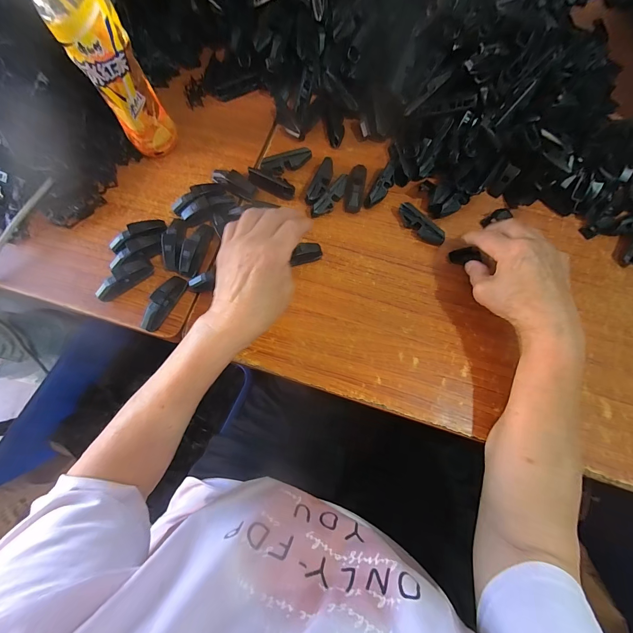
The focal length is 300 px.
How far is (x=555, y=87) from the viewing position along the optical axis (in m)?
0.386

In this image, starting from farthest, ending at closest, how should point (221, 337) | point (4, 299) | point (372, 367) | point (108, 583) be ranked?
1. point (4, 299)
2. point (372, 367)
3. point (221, 337)
4. point (108, 583)

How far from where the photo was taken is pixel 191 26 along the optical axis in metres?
0.489

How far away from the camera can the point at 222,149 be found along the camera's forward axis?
0.456m

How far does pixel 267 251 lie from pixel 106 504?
0.253 metres

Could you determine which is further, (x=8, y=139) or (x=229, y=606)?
(x=8, y=139)

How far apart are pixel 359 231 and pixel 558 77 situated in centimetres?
31.8

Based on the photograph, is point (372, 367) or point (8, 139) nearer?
point (372, 367)

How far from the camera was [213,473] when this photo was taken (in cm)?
39.5

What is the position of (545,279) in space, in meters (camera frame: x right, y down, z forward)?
(0.217, -0.035, 0.286)

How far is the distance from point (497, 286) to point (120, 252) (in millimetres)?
440

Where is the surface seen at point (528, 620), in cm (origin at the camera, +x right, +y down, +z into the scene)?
(15.6, 22.3, 22.1)

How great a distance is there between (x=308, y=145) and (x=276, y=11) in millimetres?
211

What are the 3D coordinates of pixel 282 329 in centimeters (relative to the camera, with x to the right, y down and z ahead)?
(-4.1, 1.6, 36.2)

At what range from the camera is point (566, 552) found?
26.4cm

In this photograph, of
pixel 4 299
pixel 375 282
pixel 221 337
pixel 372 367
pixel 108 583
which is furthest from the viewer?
pixel 4 299

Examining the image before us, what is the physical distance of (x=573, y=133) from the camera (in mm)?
389

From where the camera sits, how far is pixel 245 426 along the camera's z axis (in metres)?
0.413

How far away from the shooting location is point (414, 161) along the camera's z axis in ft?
1.374

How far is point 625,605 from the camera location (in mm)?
609

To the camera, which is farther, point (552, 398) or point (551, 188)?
point (551, 188)

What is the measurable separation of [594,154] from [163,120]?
596mm
